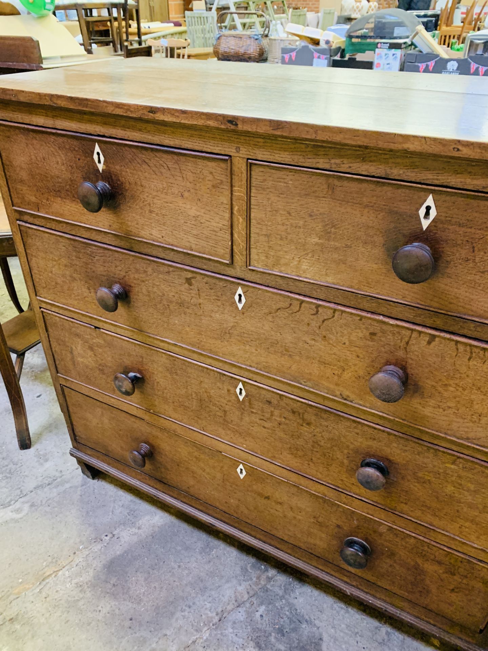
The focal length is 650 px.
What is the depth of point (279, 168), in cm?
221.4
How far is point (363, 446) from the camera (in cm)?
247.2
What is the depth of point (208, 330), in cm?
255.9
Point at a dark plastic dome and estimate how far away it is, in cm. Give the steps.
Pixel: (384, 25)
Edge pixels: (347, 30), (420, 21)
Apparent size = √((420 − 347)² + (30 − 21)²) = 74 px
Physical size ≈ 50.5 cm
Depth = focal length × physical size / apparent size = 650 × 50.5 / 74 = 443.6 cm
